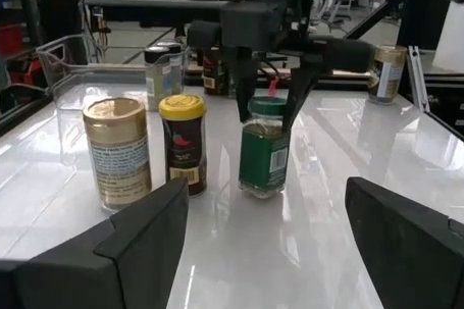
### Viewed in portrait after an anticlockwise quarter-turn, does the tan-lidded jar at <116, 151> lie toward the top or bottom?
bottom

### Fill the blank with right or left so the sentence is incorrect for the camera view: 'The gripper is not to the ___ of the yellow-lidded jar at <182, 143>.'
right

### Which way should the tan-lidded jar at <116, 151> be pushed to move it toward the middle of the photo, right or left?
right

